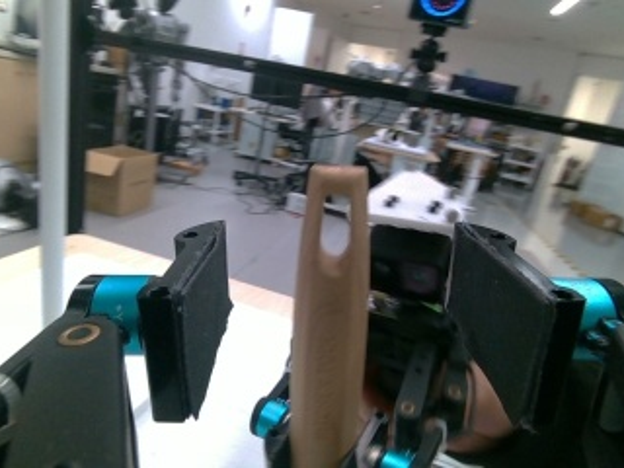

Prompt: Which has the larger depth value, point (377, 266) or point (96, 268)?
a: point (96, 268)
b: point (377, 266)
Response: a

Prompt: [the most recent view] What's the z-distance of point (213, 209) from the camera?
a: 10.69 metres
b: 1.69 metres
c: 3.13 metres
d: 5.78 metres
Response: c

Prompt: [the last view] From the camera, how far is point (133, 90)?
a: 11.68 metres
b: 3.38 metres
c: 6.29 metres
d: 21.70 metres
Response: b

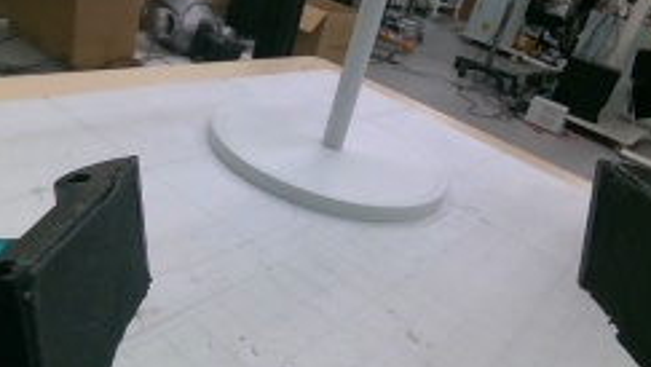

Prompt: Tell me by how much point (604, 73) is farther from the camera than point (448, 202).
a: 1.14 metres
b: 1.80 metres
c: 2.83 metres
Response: c

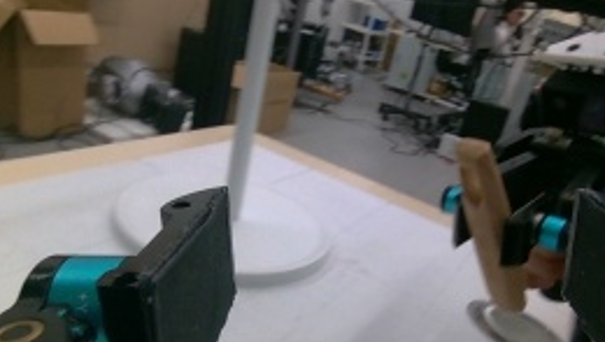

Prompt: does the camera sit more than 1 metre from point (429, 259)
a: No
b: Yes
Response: a

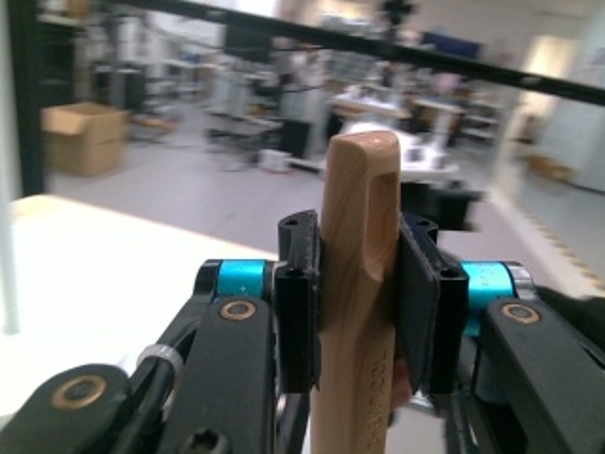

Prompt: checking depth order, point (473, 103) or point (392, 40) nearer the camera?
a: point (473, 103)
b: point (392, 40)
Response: b

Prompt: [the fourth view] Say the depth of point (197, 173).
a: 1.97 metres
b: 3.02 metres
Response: b

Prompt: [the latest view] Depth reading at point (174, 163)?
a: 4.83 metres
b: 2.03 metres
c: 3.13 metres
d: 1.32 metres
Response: c

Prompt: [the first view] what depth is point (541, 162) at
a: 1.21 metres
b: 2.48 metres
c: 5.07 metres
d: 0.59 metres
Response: c

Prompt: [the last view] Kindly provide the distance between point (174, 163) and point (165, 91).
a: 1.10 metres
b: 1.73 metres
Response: b

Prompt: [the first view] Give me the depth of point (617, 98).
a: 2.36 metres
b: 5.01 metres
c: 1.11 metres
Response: b

